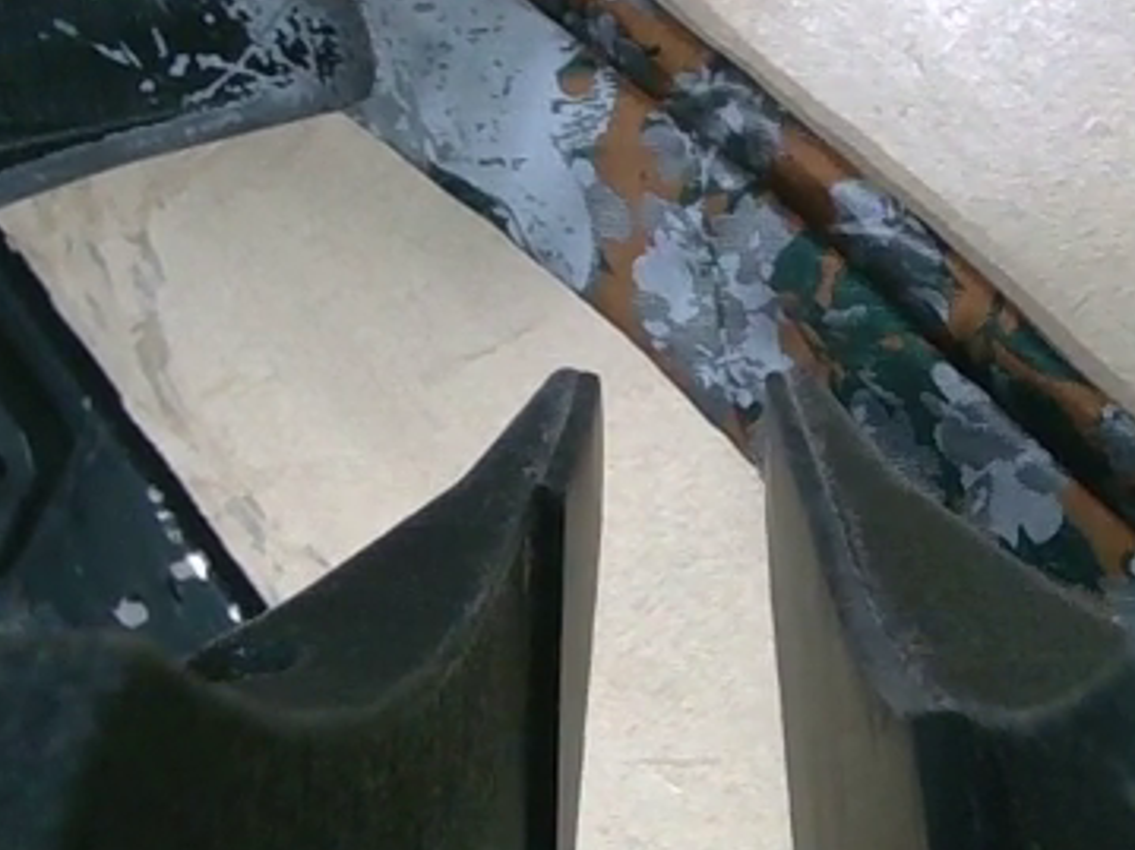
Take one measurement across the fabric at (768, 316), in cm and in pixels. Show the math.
Real size ≈ 3.6 cm
Opposite edges: (697, 400), (881, 184)
Size in the image = sqrt((881 - 697)^2 + (400 - 184)^2) = 284 px
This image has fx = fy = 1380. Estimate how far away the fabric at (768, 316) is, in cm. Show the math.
Depth = focal length * real size / size in the image = 1380 * 3.6 / 284 = 17.5 cm
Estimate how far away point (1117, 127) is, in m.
0.15
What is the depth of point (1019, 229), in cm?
16.0
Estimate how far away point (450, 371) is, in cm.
22.4
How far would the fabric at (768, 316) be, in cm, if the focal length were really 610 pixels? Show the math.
Depth = focal length * real size / size in the image = 610 * 3.6 / 284 = 7.7 cm
